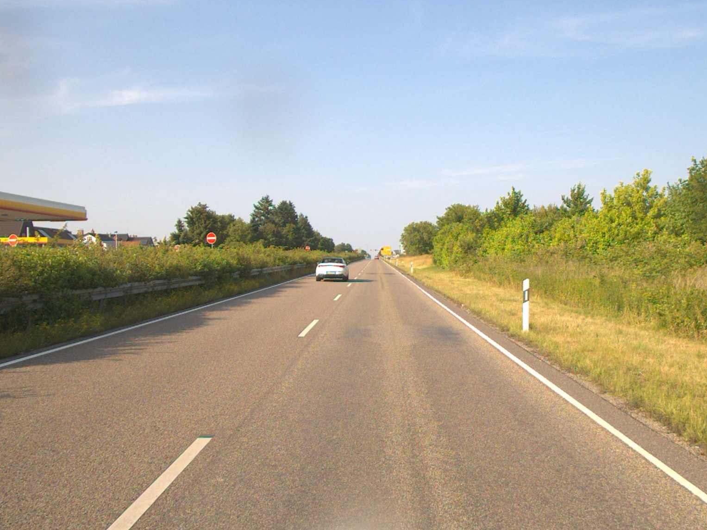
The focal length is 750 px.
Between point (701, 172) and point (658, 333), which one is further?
point (701, 172)

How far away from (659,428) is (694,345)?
778 centimetres

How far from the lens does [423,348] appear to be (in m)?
12.7

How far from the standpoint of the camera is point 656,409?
7589 mm

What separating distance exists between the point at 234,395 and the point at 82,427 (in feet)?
6.28

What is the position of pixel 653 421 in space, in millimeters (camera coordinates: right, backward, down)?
(2999, -7341, 1489)

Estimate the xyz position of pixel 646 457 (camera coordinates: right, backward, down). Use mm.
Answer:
(2285, -5741, 1432)

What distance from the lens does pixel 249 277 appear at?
35385 mm

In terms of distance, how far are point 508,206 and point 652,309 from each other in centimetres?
3887

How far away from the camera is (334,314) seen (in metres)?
19.8

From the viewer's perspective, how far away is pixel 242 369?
33.7ft

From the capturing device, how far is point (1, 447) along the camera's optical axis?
612 centimetres

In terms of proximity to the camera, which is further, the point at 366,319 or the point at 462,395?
the point at 366,319

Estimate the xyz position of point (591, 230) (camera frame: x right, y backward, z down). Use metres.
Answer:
(14.20, -43.96, -1.95)

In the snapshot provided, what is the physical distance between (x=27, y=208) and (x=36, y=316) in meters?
42.7

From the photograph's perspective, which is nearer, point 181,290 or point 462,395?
point 462,395

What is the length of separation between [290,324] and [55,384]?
799 cm

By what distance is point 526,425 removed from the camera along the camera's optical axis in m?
6.84

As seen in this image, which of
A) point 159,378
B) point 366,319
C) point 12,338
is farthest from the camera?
point 366,319

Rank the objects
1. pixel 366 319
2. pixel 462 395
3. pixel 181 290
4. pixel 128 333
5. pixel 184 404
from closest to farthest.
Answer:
pixel 184 404 → pixel 462 395 → pixel 128 333 → pixel 366 319 → pixel 181 290

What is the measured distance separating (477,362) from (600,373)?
1948 millimetres

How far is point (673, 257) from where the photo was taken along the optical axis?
29313mm

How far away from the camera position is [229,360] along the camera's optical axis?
11128mm
